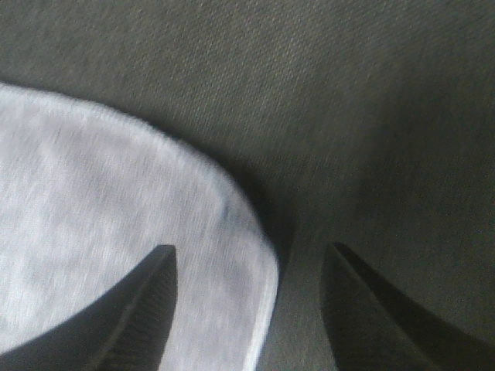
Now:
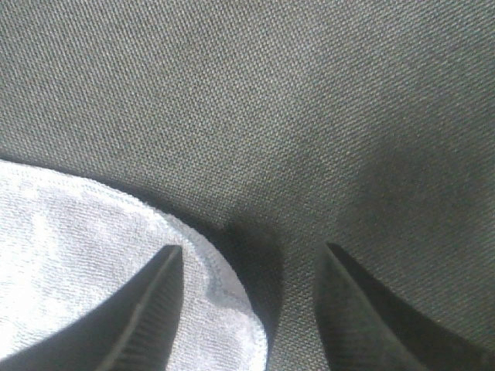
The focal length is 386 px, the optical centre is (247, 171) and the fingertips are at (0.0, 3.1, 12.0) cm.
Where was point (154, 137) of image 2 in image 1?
[162, 60]
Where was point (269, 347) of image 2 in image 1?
[280, 273]
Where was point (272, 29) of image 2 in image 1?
out of view
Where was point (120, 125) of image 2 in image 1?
[126, 46]
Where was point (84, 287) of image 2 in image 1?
[94, 217]
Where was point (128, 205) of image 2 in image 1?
[137, 133]
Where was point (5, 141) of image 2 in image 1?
[6, 64]
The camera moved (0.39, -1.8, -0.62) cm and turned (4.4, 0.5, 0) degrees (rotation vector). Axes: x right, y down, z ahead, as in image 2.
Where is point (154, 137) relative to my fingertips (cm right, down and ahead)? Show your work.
Match in image 1: (162, 60)
Lens distortion: small
With the camera's turn undone = (162, 60) rotated by (-4.4, -0.5, 0) degrees = (160, 91)
Parallax in y = 91 - 137 = -46 px
Pixels from centre = 91 - 171 = -80 px
Depth = (focal length * move down - pixels from centre * move ahead) / parallax = (386 * (-1.8) - (-80) * (-0.62)) / (-46) = (-694.8 - 49.6) / (-46) = -744.4 / (-46) = 16.2 cm
Right of the camera = (x - centre x) * depth / focal length = (154 - 247) * 16.2 / 386 = -3.9 cm
Down from the camera = (y - centre y) * depth / focal length = (137 - 171) * 16.2 / 386 = -1.4 cm
Offset = (right, down, depth) - fingertips = (-3.9, -1.4, 16.2) - (0.0, 3.1, 12.0) = (-3.9, -4.5, 4.2) cm
Would closing now pinch that exact spot? no
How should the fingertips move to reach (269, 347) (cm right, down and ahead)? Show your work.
Match in image 1: (280, 273)
Lens distortion: small
With the camera's turn undone = (280, 273) rotated by (-4.4, -0.5, 0) degrees = (277, 305)
Parallax in y = 305 - 347 = -42 px
Pixels from centre = 305 - 171 = 134 px
Depth = (focal length * move down - pixels from centre * move ahead) / parallax = (386 * (-1.8) - 134 * (-0.62)) / (-42) = (-694.8 - (-83.08)) / (-42) = -611.72 / (-42) = 14.6 cm
Right of the camera = (x - centre x) * depth / focal length = (269 - 247) * 14.6 / 386 = 0.8 cm
Down from the camera = (y - centre y) * depth / focal length = (347 - 171) * 14.6 / 386 = 6.7 cm
Offset = (right, down, depth) - fingertips = (0.8, 6.7, 14.6) - (0.0, 3.1, 12.0) = (0.8, 3.6, 2.6) cm
Would closing now pinch that exact spot? no
